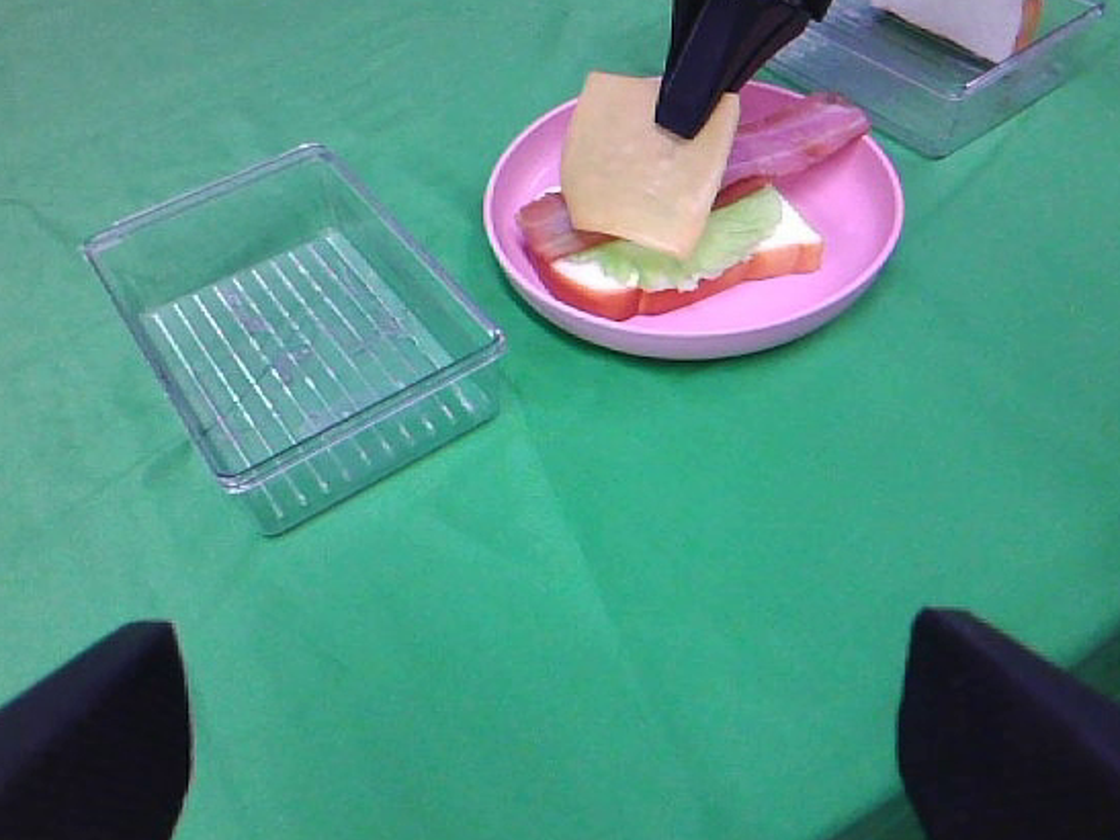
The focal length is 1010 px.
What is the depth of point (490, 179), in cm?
53.4
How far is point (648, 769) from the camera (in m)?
0.361
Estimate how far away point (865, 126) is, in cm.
53.5
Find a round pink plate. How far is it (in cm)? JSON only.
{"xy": [852, 197], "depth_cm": 53.3}
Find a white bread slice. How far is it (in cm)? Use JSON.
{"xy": [987, 13], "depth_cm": 60.8}
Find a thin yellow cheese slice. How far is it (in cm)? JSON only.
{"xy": [641, 183], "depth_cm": 48.2}
